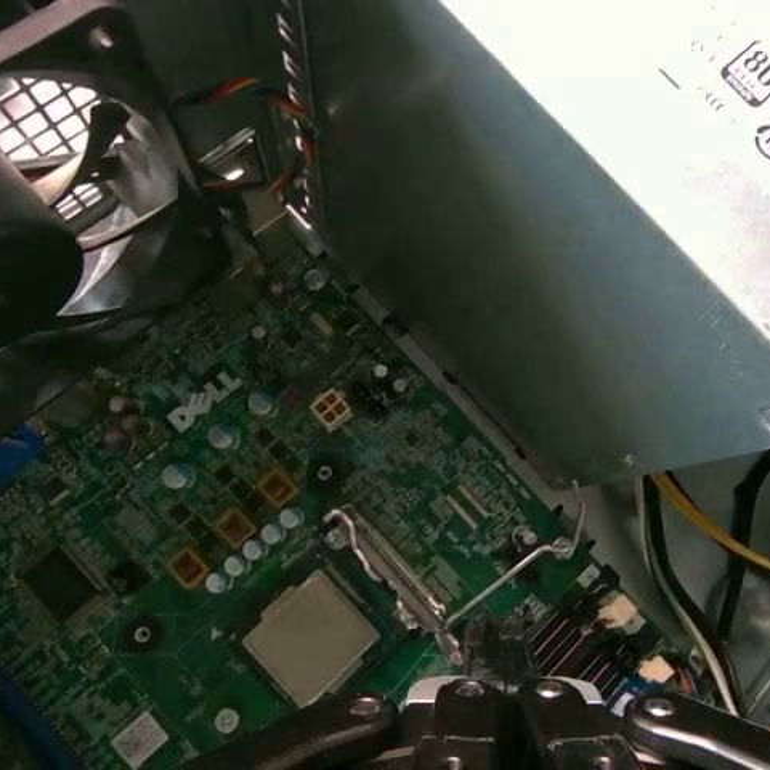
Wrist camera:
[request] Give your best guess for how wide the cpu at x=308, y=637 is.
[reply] 3.6 centimetres wide.
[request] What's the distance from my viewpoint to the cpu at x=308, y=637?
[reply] Looks like 20.3 centimetres.
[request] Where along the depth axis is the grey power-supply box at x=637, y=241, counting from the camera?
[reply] Roughly 10.5 centimetres.
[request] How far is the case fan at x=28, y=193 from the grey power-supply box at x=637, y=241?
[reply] My estimate is 11.6 centimetres.
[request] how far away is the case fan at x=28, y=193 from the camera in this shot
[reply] Maybe 12.3 centimetres.
